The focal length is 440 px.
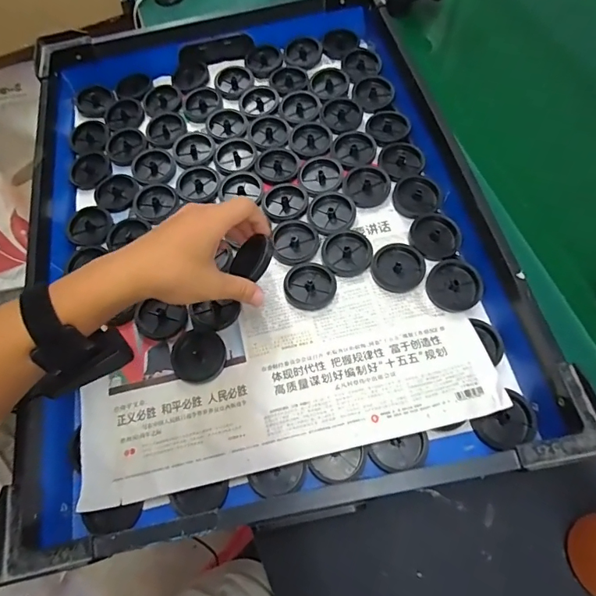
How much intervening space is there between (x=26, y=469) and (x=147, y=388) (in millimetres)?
118

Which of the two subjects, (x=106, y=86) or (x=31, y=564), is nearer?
(x=31, y=564)

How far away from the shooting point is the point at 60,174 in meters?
0.519

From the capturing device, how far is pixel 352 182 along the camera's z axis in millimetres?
512

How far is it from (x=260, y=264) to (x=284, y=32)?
41.8 centimetres

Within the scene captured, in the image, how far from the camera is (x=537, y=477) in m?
0.389

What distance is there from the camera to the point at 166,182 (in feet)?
1.750

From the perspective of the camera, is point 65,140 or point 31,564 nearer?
point 31,564

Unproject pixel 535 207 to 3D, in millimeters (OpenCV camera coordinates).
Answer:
(281, -108, 535)

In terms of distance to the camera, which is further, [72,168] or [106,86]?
[106,86]

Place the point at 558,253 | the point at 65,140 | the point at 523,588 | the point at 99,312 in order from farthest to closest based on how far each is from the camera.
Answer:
the point at 65,140 → the point at 558,253 → the point at 523,588 → the point at 99,312

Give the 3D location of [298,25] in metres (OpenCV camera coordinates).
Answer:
(0.000, -0.382, 0.613)

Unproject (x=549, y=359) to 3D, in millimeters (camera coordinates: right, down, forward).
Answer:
(205, 50, 369)

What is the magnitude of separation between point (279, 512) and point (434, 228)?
0.318 meters

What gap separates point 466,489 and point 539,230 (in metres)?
0.308

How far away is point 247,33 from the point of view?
24.05 inches

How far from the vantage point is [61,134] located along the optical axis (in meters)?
0.554

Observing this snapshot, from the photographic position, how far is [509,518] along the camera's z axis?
38.1 cm

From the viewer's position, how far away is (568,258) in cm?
50.0

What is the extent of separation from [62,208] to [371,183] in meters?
0.366

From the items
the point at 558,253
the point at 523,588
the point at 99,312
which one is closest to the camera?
the point at 99,312

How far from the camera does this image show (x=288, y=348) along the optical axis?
429 mm

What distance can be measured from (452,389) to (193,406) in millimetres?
240
